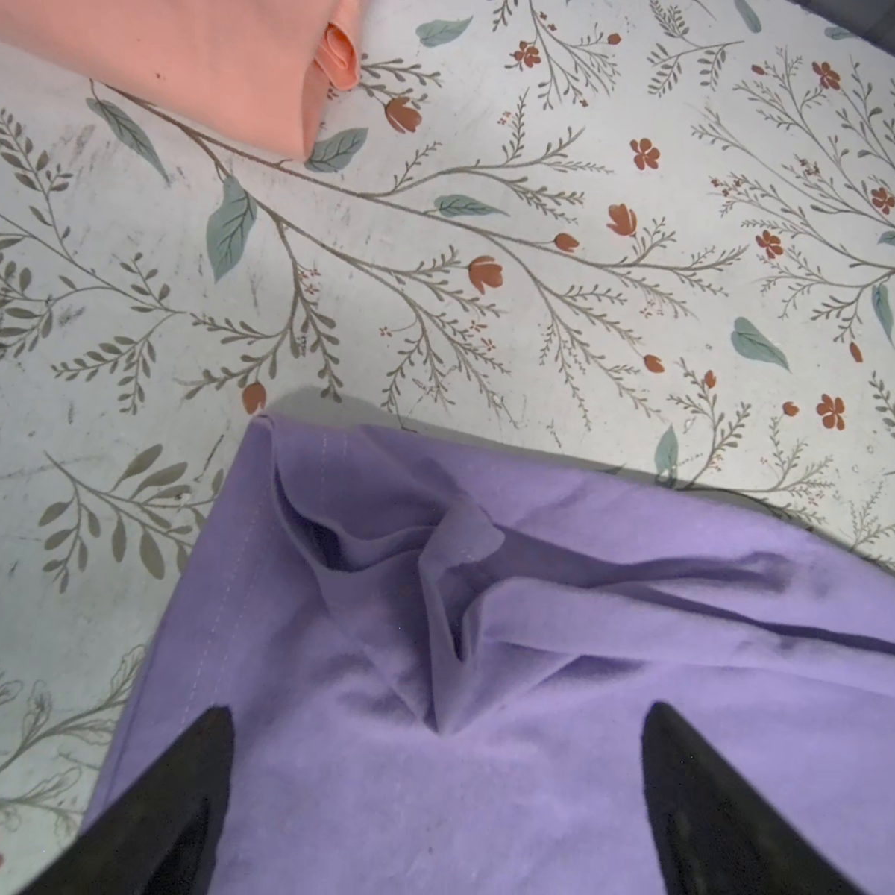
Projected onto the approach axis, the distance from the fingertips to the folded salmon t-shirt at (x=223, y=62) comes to 13.8 centimetres.
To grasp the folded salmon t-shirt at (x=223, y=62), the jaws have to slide left.
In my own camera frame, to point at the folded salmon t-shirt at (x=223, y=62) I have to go up.
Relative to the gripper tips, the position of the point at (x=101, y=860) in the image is lower.
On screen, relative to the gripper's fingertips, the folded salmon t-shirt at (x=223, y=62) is higher.
